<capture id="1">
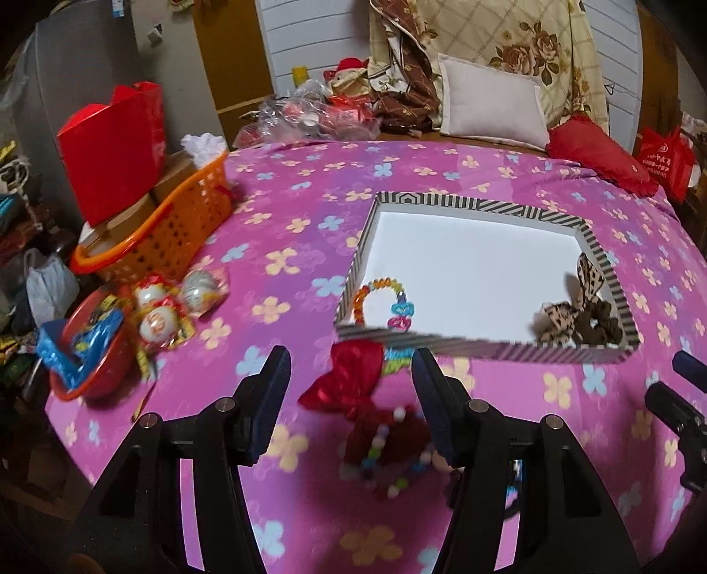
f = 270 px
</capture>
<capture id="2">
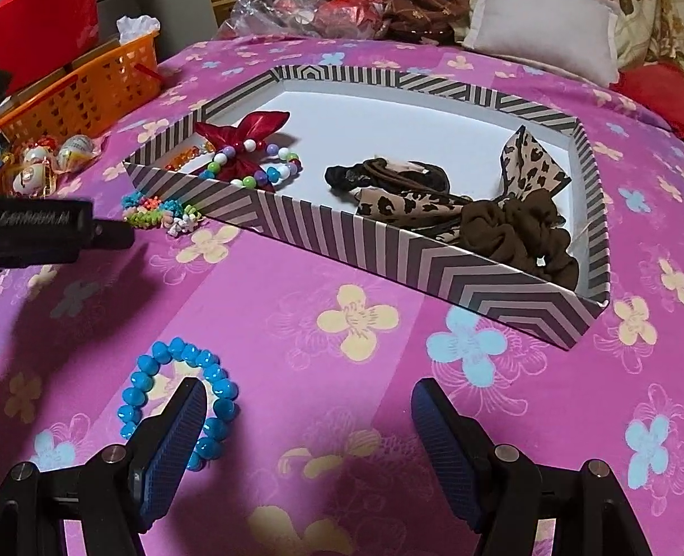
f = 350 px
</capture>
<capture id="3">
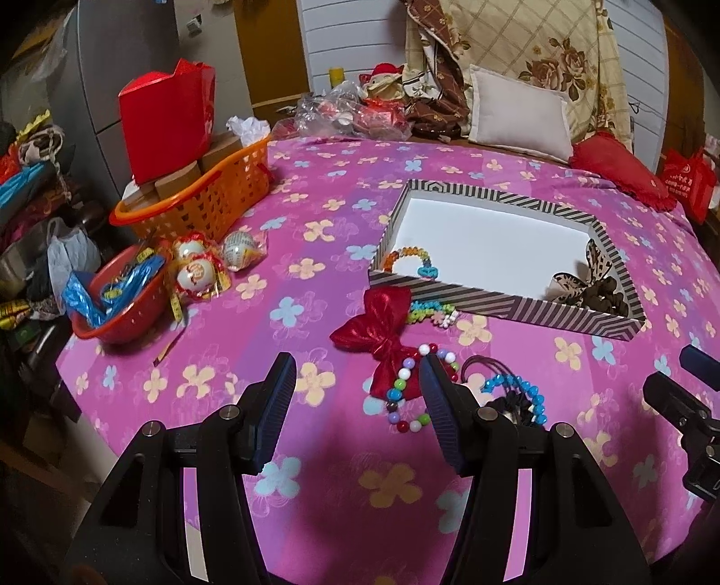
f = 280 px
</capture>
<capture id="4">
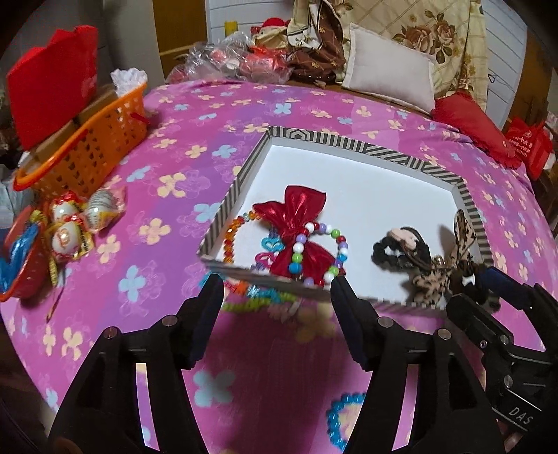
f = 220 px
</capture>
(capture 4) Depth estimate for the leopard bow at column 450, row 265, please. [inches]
7.0
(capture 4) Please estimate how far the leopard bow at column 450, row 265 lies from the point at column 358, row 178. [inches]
6.7
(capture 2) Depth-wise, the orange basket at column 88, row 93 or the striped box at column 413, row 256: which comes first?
striped box
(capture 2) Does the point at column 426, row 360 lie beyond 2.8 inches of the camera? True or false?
True
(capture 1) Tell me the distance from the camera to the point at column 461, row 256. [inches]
12.5
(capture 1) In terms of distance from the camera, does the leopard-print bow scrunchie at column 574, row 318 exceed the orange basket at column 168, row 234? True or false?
False
